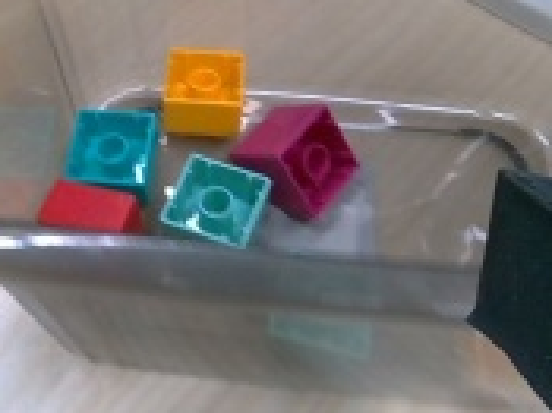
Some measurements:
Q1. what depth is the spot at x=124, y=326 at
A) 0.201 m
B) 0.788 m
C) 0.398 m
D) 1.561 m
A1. A)

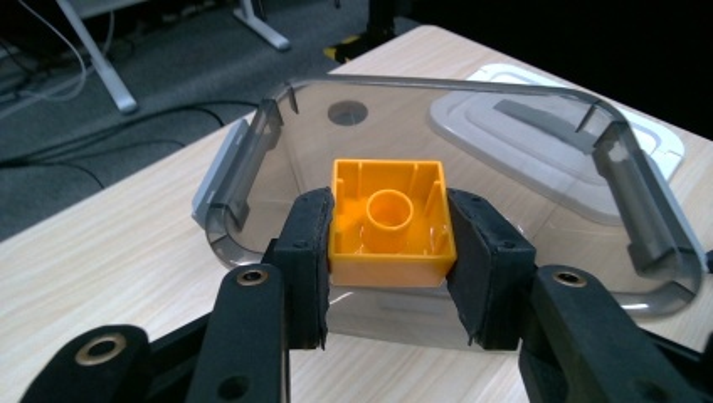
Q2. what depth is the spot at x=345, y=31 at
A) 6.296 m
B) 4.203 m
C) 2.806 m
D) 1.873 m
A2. D)

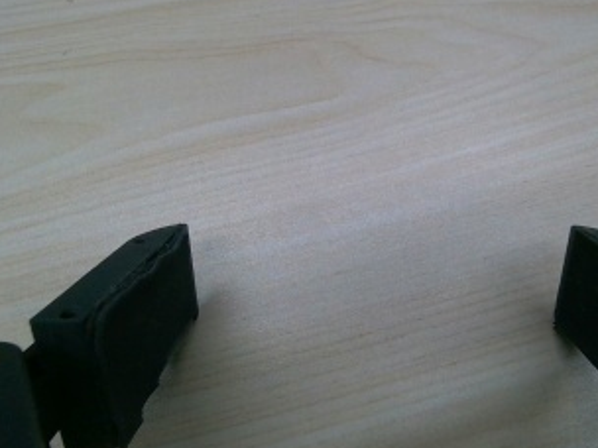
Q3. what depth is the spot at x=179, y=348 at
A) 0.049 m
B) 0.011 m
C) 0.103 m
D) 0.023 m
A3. C)

